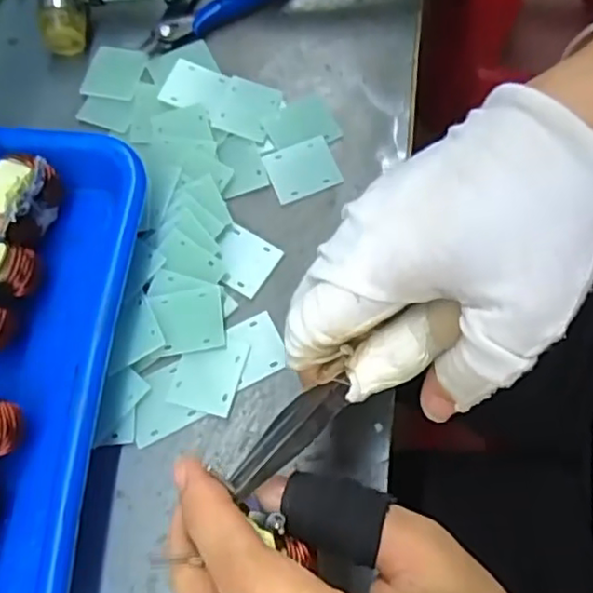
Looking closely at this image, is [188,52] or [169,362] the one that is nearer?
[169,362]

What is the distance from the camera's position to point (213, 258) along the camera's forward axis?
0.308 meters

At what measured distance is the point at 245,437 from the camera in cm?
28.4

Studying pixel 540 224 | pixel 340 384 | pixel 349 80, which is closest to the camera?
pixel 540 224

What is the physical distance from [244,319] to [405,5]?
8.70 inches

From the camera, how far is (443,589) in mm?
188

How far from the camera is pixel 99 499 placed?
0.276 m

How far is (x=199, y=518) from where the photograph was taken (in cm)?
18.7

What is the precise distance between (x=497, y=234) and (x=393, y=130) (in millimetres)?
165

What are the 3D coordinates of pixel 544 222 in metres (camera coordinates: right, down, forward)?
(0.075, -0.022, 0.186)

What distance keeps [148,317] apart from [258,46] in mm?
173

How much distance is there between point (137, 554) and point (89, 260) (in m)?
0.136

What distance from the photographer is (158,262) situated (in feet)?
1.011

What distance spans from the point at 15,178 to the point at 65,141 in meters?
0.034

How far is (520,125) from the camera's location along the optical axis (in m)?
0.192

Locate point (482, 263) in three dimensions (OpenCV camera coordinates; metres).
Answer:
(0.056, -0.010, 0.186)

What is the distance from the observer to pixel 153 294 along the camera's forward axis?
30.3cm

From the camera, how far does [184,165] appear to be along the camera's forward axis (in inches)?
12.83

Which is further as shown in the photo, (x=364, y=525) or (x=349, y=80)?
(x=349, y=80)

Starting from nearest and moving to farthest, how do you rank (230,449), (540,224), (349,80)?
(540,224) < (230,449) < (349,80)

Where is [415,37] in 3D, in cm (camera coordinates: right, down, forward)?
(7.0, -15.1, 36.0)

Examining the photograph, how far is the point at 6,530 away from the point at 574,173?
26.1 centimetres

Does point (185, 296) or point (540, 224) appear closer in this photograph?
point (540, 224)
